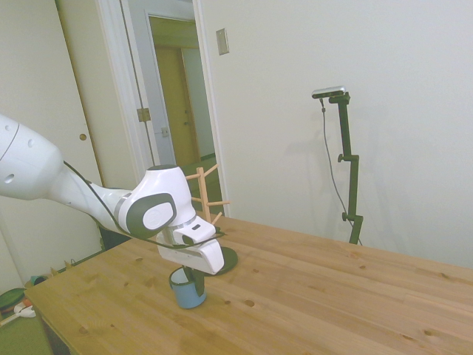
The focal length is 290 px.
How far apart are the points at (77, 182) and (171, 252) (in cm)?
27.7
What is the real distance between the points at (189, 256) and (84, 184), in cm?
27.6
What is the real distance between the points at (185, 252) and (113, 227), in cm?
17.7
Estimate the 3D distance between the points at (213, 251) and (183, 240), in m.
0.071
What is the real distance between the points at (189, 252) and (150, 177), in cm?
20.3
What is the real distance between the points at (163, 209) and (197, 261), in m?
0.162
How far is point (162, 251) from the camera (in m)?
0.754
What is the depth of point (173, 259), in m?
0.736
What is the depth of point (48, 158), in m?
0.438
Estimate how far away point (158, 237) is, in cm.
74.1
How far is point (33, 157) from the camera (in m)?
0.420
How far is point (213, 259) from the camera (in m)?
0.641
